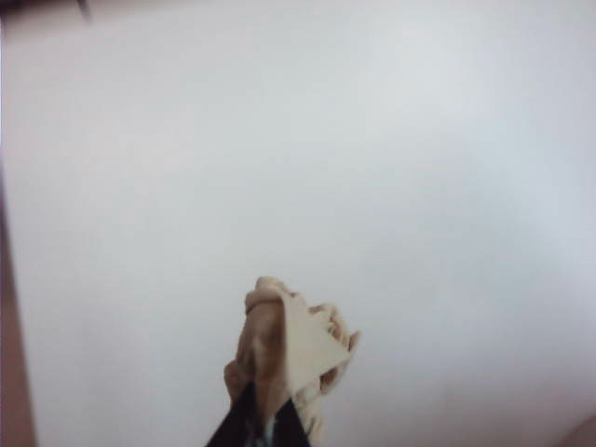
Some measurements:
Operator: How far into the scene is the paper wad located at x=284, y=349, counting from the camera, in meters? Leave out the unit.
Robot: 0.104
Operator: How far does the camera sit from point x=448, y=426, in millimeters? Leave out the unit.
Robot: 251
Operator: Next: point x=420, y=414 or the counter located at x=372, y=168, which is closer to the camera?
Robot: point x=420, y=414
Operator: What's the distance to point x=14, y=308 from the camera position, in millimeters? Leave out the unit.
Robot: 267
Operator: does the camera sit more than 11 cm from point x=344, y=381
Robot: yes
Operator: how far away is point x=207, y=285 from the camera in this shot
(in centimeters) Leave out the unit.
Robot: 28.0
